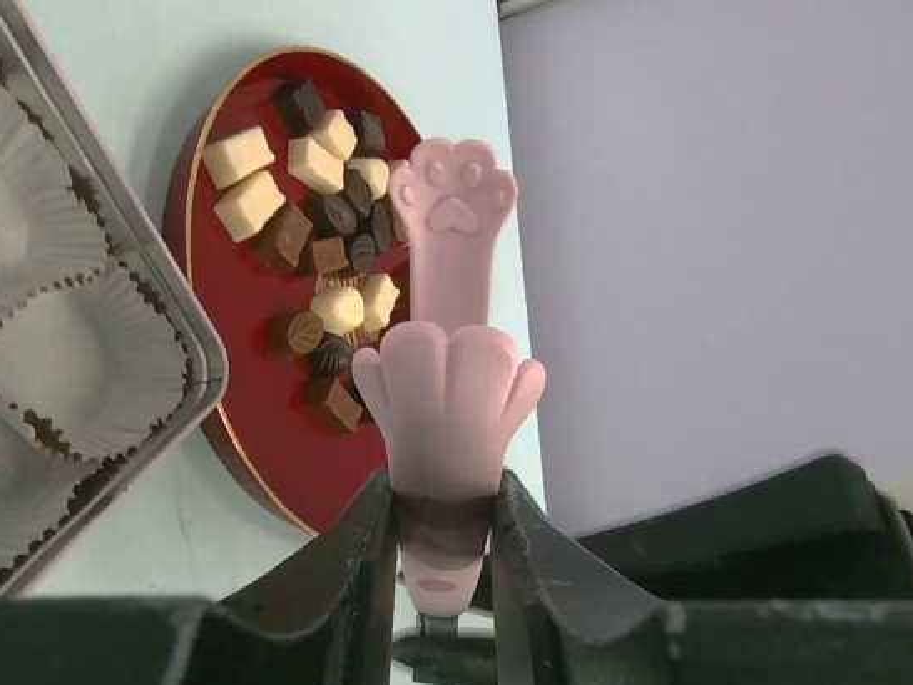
Turned upside down by a half turn, would the image show the red plate @ (x=303, y=471) in its left half?

no

Pushing it toward the image centre, which direction does the red plate @ (x=303, y=471) go: left or right?

right

